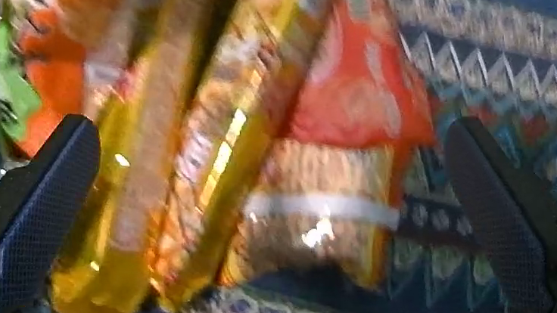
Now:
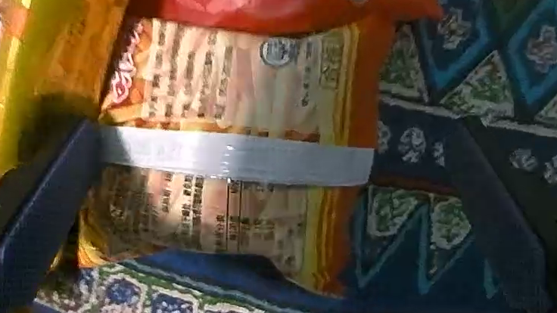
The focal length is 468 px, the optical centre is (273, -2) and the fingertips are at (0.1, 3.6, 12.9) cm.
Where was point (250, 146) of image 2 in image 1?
[340, 200]
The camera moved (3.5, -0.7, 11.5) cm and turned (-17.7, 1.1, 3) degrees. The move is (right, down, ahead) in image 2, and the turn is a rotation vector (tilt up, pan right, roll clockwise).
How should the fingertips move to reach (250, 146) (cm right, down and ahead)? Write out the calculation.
Match in image 1: (340, 200)
Lens distortion: too large to triangulate
Depth ~ 9.9 cm
Right of the camera ~ -0.5 cm
Down from the camera ~ 3.3 cm
From the fingertips = (right, down, depth) - fingertips = (-0.5, 3.3, 9.9) - (0.1, 3.6, 12.9) = (-0.6, -0.3, -3.0) cm
Would the fingertips close on that exact spot? maybe
